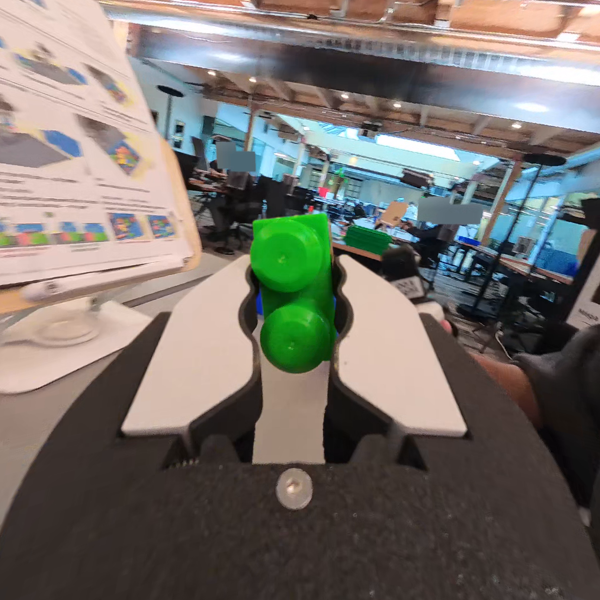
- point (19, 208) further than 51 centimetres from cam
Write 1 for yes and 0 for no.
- 0
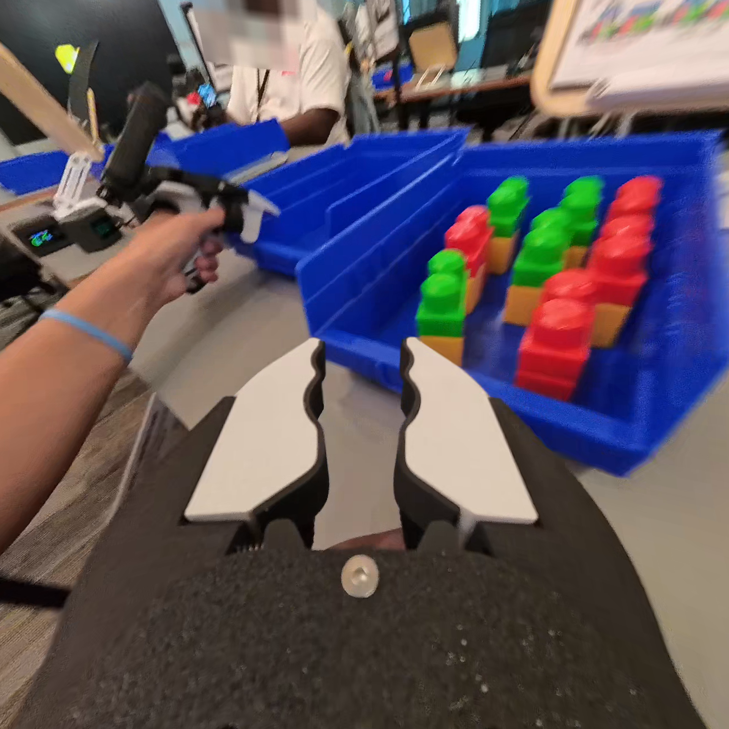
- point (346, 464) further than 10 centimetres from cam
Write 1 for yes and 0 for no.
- 1
